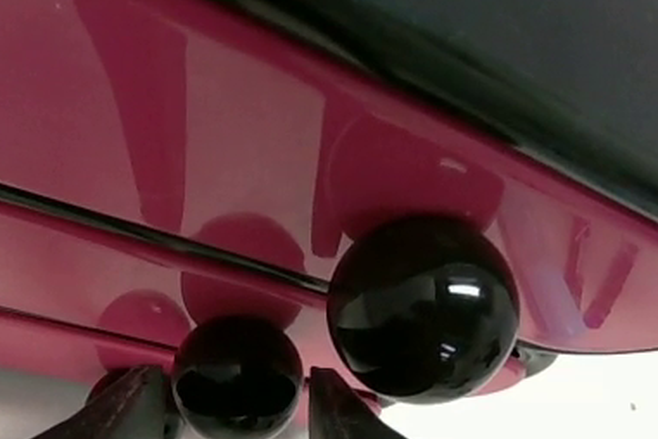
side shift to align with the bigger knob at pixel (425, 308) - right by 31 millimetres
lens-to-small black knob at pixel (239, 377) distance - 145 millimetres
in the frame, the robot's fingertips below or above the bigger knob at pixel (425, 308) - below
